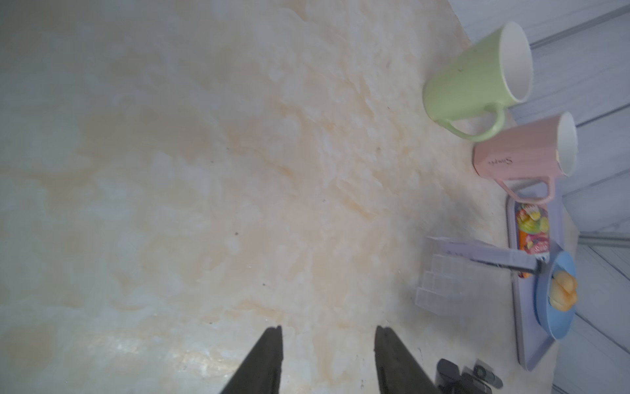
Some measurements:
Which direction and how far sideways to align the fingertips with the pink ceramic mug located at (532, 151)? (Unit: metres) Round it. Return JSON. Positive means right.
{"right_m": 0.29}
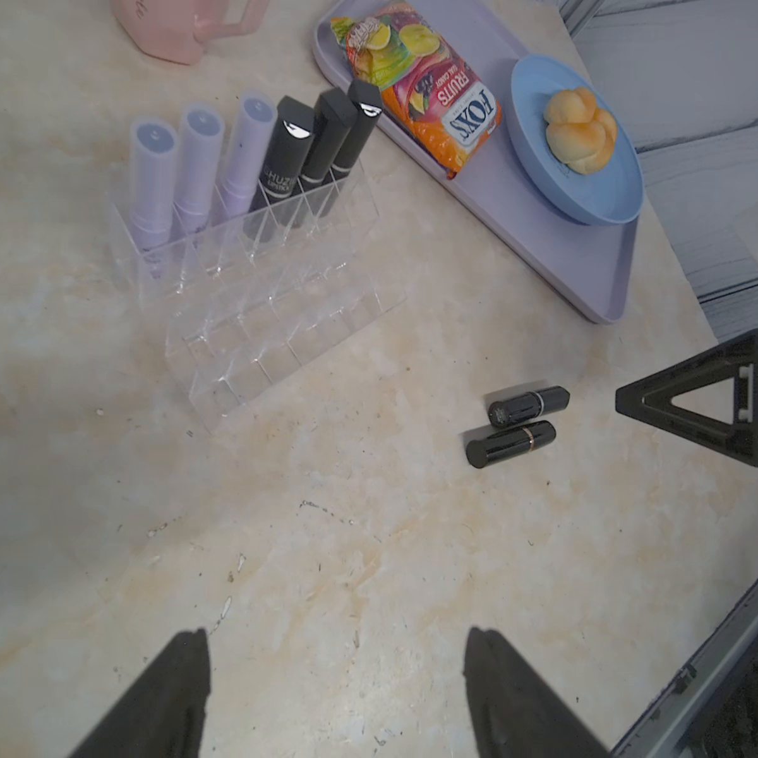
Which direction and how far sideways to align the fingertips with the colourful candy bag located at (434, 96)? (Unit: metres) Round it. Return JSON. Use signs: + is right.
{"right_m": 0.09}
